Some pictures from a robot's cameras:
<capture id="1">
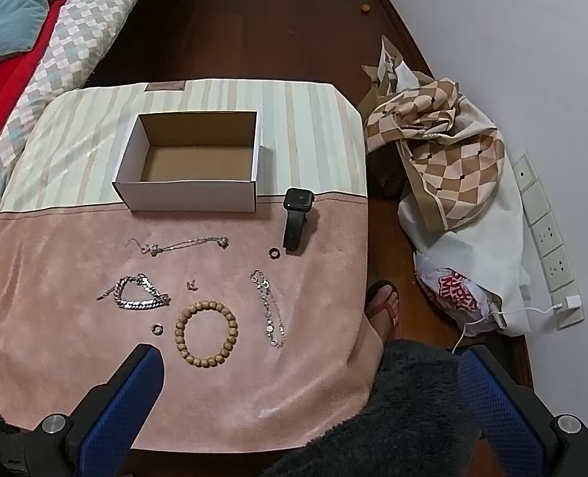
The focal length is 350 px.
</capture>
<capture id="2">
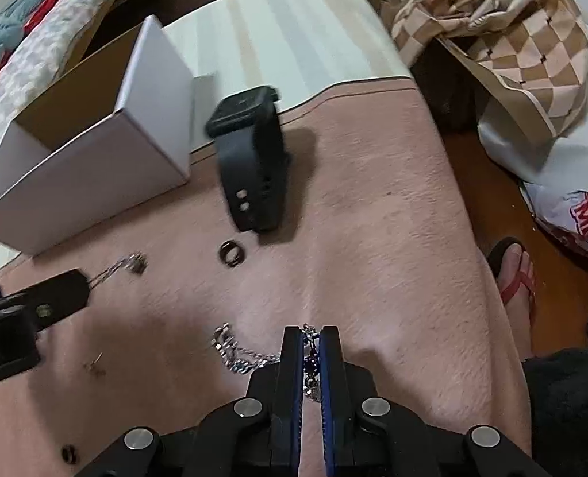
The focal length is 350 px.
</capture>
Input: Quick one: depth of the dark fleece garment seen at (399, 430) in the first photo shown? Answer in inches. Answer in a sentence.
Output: It's roughly 11.3 inches from the lens.
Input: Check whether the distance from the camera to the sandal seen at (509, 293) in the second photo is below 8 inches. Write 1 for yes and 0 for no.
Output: 0
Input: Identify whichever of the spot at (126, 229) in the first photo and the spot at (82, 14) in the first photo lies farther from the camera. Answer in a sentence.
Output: It would be the spot at (82, 14) in the first photo.
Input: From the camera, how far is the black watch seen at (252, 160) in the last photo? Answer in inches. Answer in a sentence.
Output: The black watch seen at (252, 160) in the last photo sits about 6.1 inches away.
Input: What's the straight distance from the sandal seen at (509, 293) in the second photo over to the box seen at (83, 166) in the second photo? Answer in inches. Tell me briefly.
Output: About 21.2 inches apart.
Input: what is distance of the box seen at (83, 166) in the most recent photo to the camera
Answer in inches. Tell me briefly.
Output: Depth: 7.1 inches.
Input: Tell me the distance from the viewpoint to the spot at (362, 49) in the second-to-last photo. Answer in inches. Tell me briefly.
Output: Around 55.1 inches.
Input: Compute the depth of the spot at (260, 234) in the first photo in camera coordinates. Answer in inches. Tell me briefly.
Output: 18.0 inches or so.
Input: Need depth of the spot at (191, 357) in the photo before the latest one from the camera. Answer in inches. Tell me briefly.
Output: Roughly 14.9 inches from the viewpoint.
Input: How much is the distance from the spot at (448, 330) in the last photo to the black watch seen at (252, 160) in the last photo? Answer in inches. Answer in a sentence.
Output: I'd say 4.4 inches.
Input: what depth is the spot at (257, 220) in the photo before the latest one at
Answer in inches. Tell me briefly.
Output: Somewhere near 18.3 inches.
